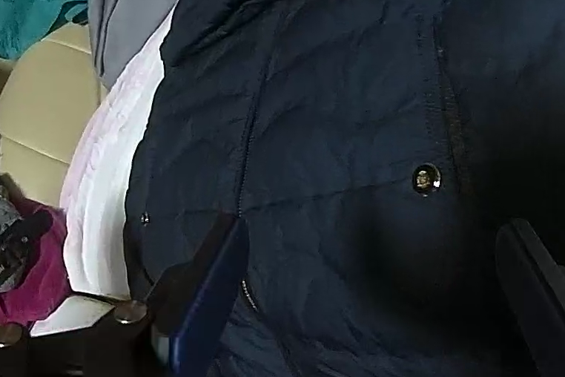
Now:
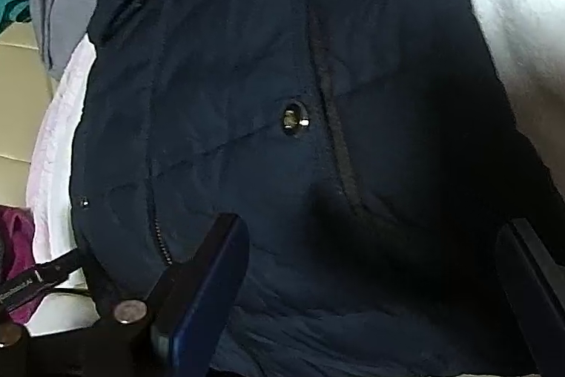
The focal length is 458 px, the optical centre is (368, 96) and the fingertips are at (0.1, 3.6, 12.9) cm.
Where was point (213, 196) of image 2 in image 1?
[322, 239]
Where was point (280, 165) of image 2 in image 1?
[405, 219]
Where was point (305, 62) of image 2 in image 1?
[441, 129]
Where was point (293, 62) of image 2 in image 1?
[426, 127]
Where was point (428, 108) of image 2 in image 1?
[560, 186]
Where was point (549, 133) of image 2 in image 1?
out of view
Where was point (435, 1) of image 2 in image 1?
out of view
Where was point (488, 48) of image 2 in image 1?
out of view
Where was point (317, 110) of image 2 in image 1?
[450, 174]
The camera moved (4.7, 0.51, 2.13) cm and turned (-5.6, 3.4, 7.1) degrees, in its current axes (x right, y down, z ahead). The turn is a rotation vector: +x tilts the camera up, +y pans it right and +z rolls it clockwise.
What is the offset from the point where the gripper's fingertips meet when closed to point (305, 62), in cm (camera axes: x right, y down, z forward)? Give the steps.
Match in image 1: (441, 129)
Lens distortion: small
With the camera's turn undone = (441, 129) rotated by (5.6, -3.4, -7.1) degrees = (414, 77)
Disparity in x = 414 - 305 = 109 px
Pixels from centre = 414 - 368 = 46 px
Depth = (focal length * move right - pixels from centre * move ahead) / disparity = (458 * 4.7 - 46 * 2.13) / 109 = (2152.6 - 97.98) / 109 = 2054.62 / 109 = 18.8 cm
Right of the camera = (x - centre x) * depth / focal length = (305 - 368) * 18.8 / 458 = -2.6 cm
Down from the camera = (y - centre y) * depth / focal length = (62 - 96) * 18.8 / 458 = -1.4 cm
Offset = (right, down, depth) - fingertips = (-2.6, -1.4, 18.8) - (0.1, 3.6, 12.9) = (-2.7, -5.0, 5.9) cm
Would the fingertips close on that exact spot? no
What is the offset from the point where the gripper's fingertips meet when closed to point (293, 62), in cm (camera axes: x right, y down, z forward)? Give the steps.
Match in image 1: (426, 127)
Lens distortion: small
With the camera's turn undone = (426, 127) rotated by (5.6, -3.4, -7.1) degrees = (399, 77)
Disparity in x = 399 - 293 = 106 px
Pixels from centre = 399 - 368 = 31 px
Depth = (focal length * move right - pixels from centre * move ahead) / disparity = (458 * 4.7 - 31 * 2.13) / 106 = (2152.6 - 66.03) / 106 = 2086.57 / 106 = 19.7 cm
Right of the camera = (x - centre x) * depth / focal length = (293 - 368) * 19.7 / 458 = -3.2 cm
Down from the camera = (y - centre y) * depth / focal length = (62 - 96) * 19.7 / 458 = -1.5 cm
Offset = (right, down, depth) - fingertips = (-3.2, -1.5, 19.7) - (0.1, 3.6, 12.9) = (-3.3, -5.1, 6.8) cm
Would the fingertips close on that exact spot? no
